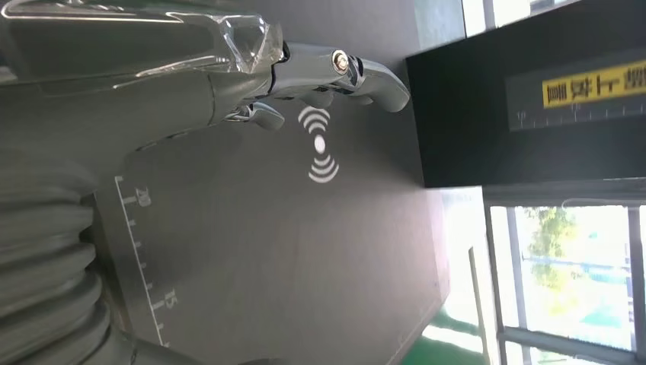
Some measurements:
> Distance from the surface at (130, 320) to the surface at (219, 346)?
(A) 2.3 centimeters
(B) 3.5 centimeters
B
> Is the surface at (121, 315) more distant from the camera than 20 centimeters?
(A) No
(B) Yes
A
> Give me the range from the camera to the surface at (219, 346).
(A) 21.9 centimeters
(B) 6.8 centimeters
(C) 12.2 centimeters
C
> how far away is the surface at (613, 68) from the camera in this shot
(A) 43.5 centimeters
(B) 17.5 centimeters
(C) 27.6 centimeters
B
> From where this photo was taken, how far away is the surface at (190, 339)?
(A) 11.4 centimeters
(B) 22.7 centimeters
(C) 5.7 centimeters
A
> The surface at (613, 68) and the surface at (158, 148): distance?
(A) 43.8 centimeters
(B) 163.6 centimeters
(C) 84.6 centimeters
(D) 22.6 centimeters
D
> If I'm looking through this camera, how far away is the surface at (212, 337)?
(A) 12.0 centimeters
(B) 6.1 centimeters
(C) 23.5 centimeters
A
